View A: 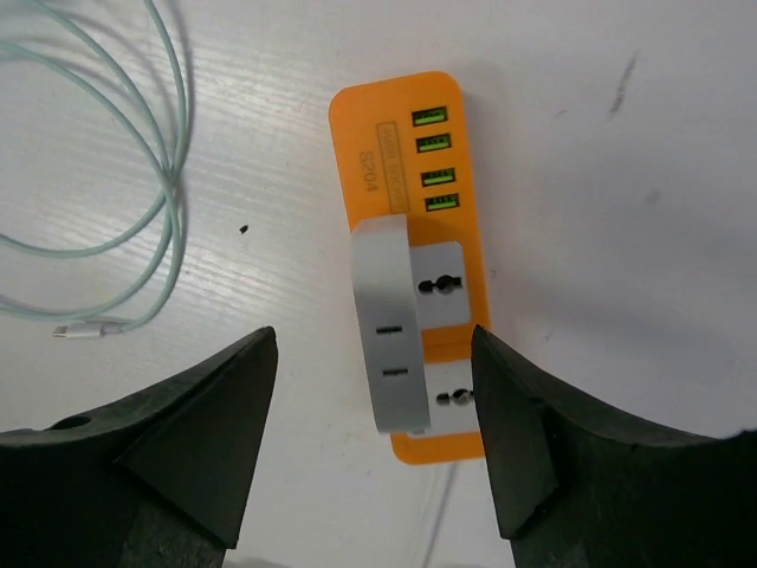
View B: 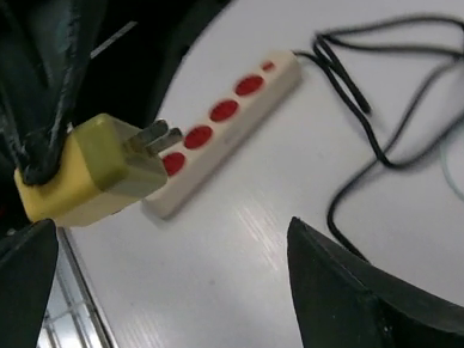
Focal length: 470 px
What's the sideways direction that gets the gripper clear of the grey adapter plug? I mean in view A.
Left.
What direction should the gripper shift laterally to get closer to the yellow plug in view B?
Left.
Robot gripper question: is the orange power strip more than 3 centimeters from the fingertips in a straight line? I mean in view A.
Yes.
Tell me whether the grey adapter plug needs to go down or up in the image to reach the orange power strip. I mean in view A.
Up.
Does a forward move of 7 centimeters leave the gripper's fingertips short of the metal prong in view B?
No.
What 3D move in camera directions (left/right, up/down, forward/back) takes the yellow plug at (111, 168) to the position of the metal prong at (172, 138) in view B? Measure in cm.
Right 2.0 centimeters, up 1.2 centimeters, forward 2.5 centimeters.
